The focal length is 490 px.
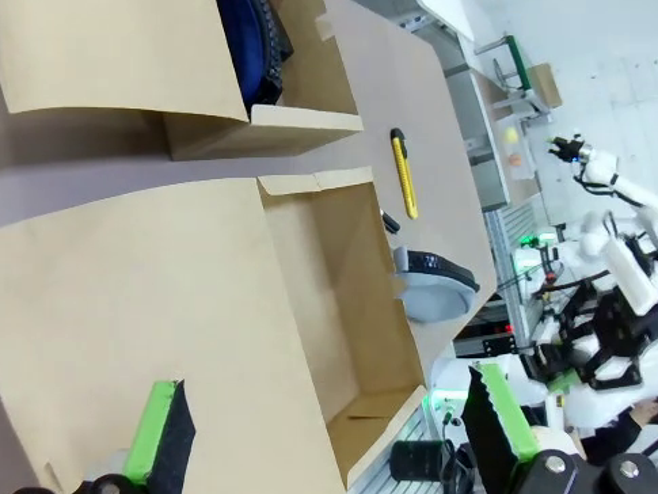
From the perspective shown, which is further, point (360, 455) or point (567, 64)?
point (567, 64)

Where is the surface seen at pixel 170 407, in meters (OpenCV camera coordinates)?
(-0.041, 0.042, 0.118)

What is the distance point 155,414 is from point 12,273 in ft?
0.396

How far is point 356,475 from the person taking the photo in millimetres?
370

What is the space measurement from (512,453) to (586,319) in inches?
17.82

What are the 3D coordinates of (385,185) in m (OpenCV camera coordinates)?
(0.083, -0.089, 0.703)

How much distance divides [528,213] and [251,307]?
2385mm

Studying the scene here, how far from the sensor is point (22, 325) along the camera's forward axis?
182mm

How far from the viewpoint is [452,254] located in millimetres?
878

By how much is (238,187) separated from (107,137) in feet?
0.377

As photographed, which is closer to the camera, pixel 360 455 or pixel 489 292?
pixel 360 455

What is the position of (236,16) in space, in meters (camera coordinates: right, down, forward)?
(-0.074, -0.189, 0.369)

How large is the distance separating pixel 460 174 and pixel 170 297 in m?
0.871

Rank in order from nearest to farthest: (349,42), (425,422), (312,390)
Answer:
(312,390)
(349,42)
(425,422)

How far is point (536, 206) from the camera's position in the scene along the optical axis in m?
2.640

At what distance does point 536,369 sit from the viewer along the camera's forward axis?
0.480m

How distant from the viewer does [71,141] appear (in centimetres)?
30.4

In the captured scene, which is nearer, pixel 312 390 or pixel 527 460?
pixel 527 460

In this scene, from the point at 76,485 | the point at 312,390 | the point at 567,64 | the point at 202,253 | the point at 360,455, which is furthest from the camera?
the point at 567,64

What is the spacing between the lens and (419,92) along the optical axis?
0.921 meters

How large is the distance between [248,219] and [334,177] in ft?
0.406

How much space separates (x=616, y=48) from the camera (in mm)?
2683

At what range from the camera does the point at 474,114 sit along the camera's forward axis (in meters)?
2.741
